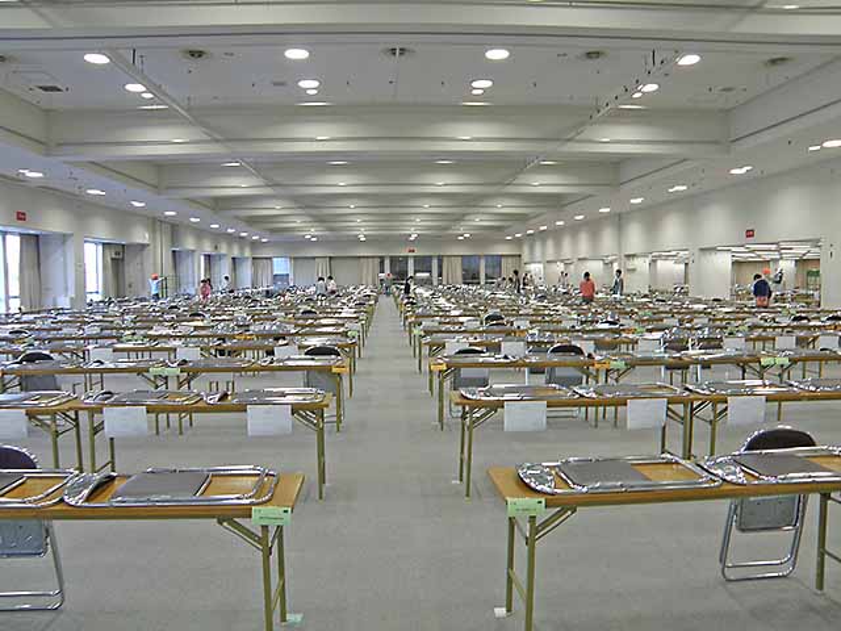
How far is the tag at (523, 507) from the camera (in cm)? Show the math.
Edge pixels: (505, 507), (545, 506)
Real size ≈ 15.7 cm
Size in pixels = √((545 − 505)² + (507 − 506)²) = 40 px
Focal length ≈ 630 px
Distance from the camera = focal length × real size / size in pixels = 630 × 15.7 / 40 = 247.3 cm
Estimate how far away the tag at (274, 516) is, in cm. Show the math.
Edge pixels: (251, 515), (291, 515)
Real size ≈ 15.9 cm
Size in pixels = 291 − 251 = 40 px
Distance from the camera = focal length × real size / size in pixels = 630 × 15.9 / 40 = 250.4 cm
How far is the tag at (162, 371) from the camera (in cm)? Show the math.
Edge pixels: (149, 371), (180, 371)
Real size ≈ 32.0 cm
Size in pixels = 180 − 149 = 31 px
Distance from the camera = focal length × real size / size in pixels = 630 × 32.0 / 31 = 650.3 cm
